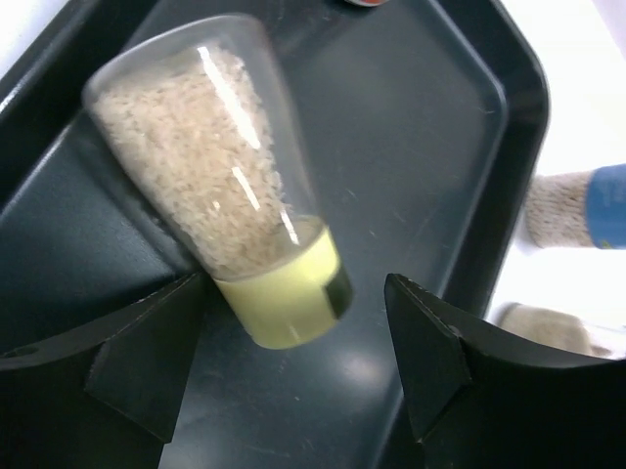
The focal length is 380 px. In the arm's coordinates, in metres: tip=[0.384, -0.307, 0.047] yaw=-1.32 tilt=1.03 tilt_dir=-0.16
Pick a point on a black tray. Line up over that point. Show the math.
Black tray: pixel (421, 95)
Where the gripper would land: (293, 282)
Error right in the picture ≈ 0.106 m
Error up in the picture ≈ 0.106 m
Picture right, in the arm's axes = (cos(yaw), sin(yaw)) = (cos(-1.32), sin(-1.32)) = (0.248, -0.969)
Picture up, in the arm's axes = (-sin(yaw), cos(yaw)) = (0.969, 0.248)
Move = error right · picture right + error up · picture up = 0.106 · (0.248, -0.969) + 0.106 · (0.969, 0.248) = (0.129, -0.076) m
Goal = tip + move = (0.384, -0.307) + (0.129, -0.076) = (0.513, -0.383) m
Length of the move = √(0.129² + (-0.076)²) = 0.150 m
Already lined up (within 0.02 m)? 0.150 ≥ 0.02, so no
